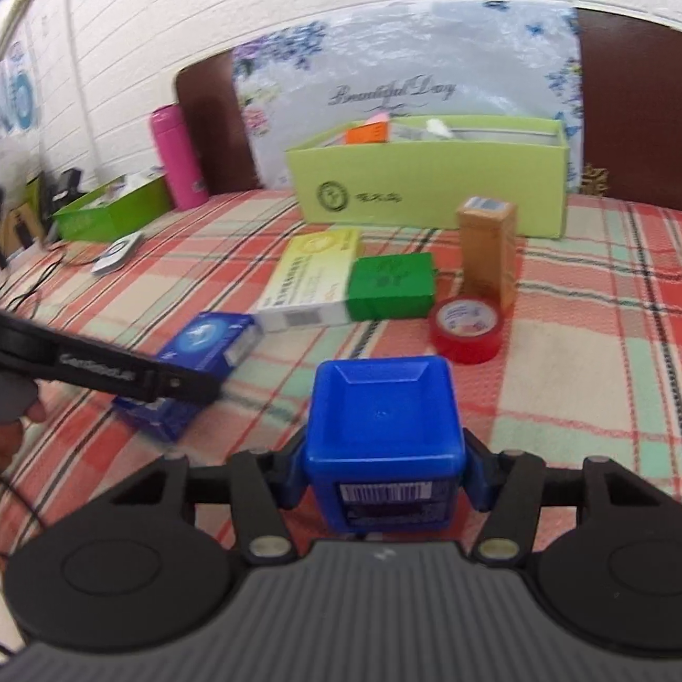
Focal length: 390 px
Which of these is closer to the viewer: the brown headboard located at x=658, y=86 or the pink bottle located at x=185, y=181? the brown headboard
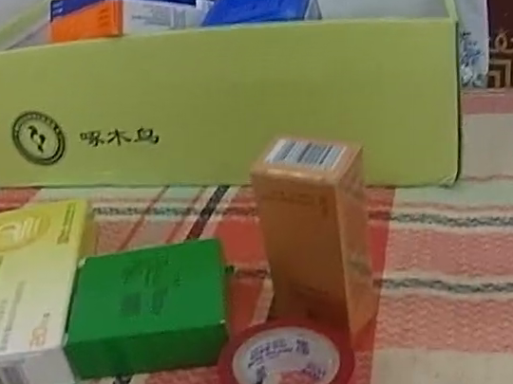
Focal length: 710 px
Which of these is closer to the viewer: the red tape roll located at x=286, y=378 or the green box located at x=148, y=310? the red tape roll
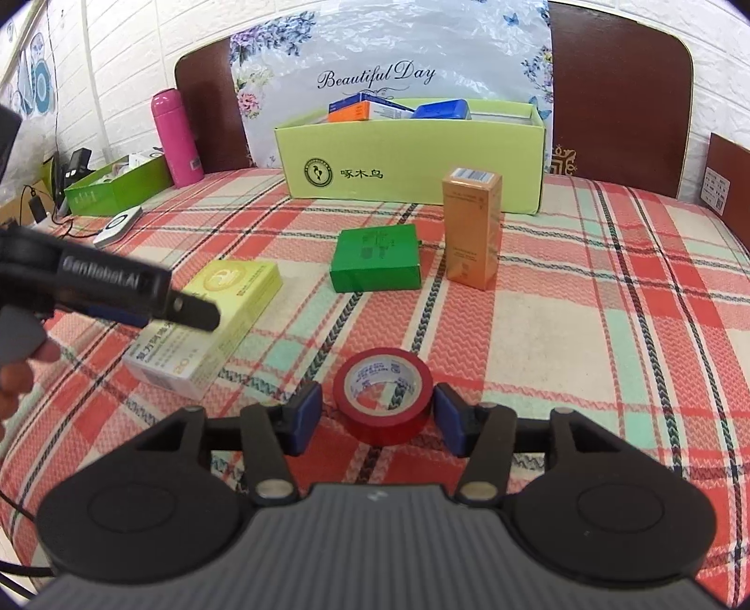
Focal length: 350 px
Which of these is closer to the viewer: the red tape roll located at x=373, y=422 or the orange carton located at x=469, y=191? the red tape roll
